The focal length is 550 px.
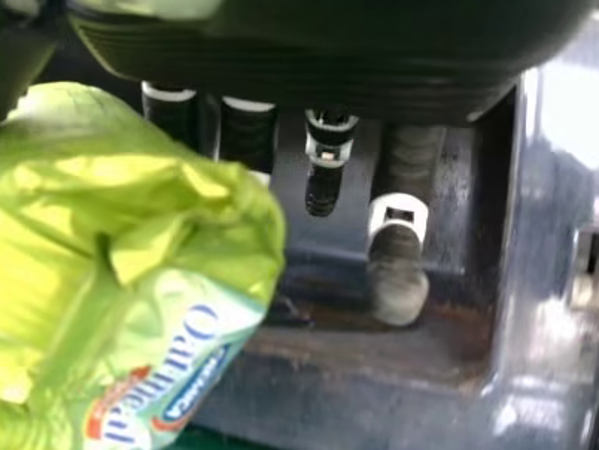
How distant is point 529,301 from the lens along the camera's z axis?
16.0cm

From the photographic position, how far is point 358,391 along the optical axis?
17.7 cm

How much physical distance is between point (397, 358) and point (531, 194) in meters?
0.073

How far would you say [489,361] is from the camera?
0.164 m

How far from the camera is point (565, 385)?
5.99 inches

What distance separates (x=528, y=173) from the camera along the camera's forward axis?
0.533 ft

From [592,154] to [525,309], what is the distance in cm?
5.2

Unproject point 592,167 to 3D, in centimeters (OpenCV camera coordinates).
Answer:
(8.9, -1.8, 15.5)

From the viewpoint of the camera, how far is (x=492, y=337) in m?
0.166

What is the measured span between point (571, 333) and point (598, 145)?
5.8cm

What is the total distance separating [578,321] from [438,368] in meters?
0.050

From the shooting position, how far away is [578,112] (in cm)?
15.7

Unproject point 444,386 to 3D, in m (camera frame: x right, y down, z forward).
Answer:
(0.046, 0.051, 0.168)

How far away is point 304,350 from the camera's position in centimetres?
19.3

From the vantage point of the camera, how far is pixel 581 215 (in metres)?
0.155

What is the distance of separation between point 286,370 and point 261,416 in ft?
0.065

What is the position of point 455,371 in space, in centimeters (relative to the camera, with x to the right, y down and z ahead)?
(5.1, 4.8, 17.5)
